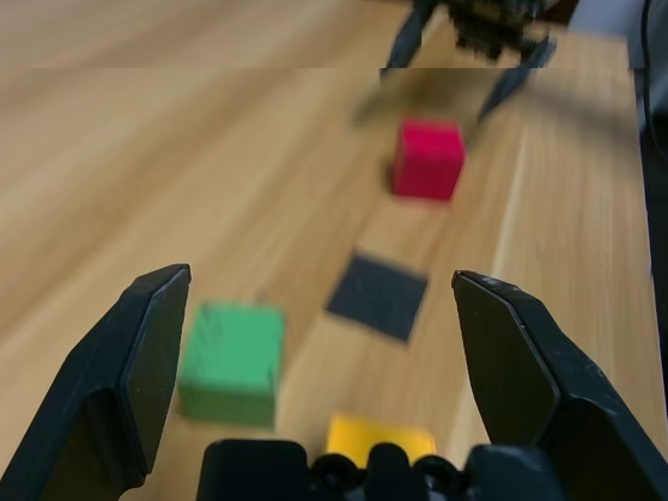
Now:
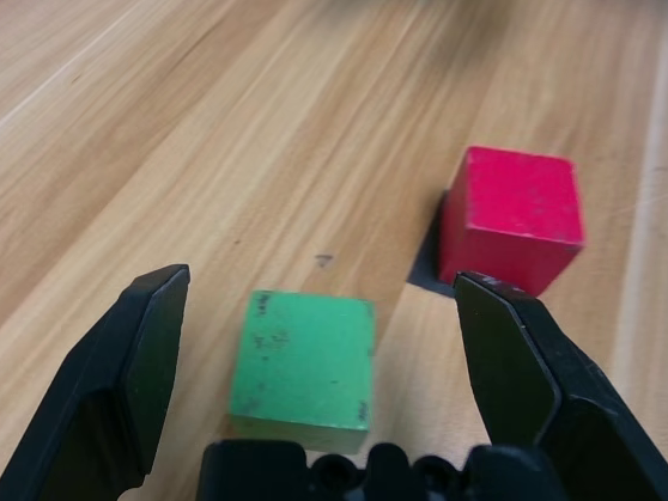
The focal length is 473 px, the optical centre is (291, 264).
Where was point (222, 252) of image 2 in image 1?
hidden
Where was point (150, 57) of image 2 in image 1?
[130, 147]
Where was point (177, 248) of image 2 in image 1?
hidden
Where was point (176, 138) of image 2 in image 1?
[148, 206]
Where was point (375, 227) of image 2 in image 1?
[301, 273]
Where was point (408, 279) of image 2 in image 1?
[324, 309]
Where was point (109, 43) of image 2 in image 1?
[98, 136]
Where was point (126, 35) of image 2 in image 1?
[112, 130]
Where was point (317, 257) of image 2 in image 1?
[255, 294]
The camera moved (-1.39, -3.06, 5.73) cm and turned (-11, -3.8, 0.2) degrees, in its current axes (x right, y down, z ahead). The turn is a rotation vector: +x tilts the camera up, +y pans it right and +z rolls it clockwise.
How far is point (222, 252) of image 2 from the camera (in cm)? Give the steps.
Same point in image 1: hidden, so can't triangulate
Depth ≈ 20.5 cm
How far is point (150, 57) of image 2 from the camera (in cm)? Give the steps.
Same point in image 1: (130, 147)
Lens distortion: small
With the camera's turn undone = (130, 147) rotated by (11, 3.8, -0.2) degrees = (154, 49)
Parallax in y = 49 − 57 = -8 px, too small to triangulate
Depth ≈ 28.4 cm
